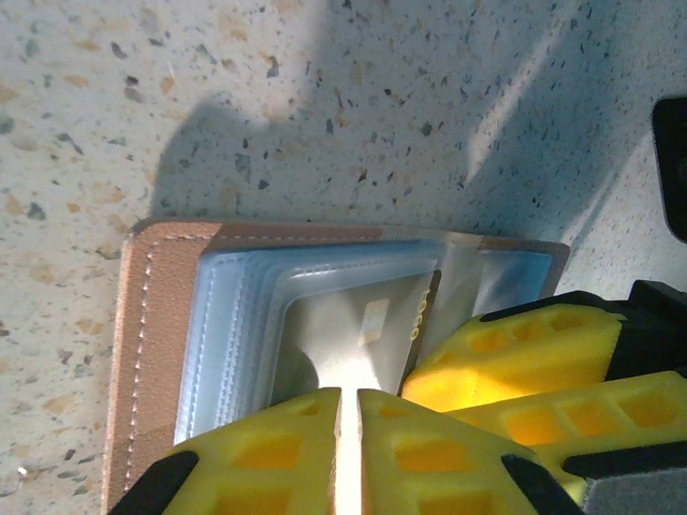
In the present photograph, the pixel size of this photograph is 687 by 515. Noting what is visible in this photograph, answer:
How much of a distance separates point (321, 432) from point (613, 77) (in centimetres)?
17.5

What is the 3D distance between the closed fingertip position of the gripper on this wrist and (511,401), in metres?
0.039

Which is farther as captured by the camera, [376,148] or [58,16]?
[376,148]

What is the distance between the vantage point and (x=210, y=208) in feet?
0.252

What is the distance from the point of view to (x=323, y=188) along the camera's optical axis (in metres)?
0.092

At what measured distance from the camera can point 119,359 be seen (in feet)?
0.236

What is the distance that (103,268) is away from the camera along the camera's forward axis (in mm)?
68

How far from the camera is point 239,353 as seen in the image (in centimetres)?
8.1

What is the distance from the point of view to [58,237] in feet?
0.206

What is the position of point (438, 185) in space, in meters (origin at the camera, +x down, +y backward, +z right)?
(-0.020, -0.117, 0.027)

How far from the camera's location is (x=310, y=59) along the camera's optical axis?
79 millimetres

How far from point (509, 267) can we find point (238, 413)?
11.1 centimetres

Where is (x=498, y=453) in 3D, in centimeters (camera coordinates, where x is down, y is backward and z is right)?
(3.0, -6.3, 2.3)

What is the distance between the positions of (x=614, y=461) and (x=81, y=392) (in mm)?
98

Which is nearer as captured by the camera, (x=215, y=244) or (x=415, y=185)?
(x=215, y=244)

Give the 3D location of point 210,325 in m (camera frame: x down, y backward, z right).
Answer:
(0.013, -0.077, -0.025)

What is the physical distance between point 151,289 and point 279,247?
0.025 m

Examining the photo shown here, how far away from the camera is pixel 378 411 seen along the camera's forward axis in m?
0.077

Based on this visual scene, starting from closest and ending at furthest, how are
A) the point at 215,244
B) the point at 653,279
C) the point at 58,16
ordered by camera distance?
the point at 58,16 → the point at 215,244 → the point at 653,279

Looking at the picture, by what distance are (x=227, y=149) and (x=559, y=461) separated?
86 millimetres

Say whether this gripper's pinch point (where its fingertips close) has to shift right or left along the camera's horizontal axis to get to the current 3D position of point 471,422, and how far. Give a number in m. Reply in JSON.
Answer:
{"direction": "right", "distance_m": 0.028}

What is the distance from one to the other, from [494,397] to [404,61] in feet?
0.305

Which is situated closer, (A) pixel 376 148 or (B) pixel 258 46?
(B) pixel 258 46

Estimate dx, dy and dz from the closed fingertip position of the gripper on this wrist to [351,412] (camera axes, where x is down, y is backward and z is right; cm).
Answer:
(0.8, -2.0, 0.1)

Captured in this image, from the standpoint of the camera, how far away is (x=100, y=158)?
0.206ft

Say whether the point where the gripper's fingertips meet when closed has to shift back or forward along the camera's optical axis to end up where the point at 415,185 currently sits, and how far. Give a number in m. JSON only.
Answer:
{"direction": "forward", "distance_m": 0.018}

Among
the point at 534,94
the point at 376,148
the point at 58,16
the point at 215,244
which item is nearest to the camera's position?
the point at 58,16
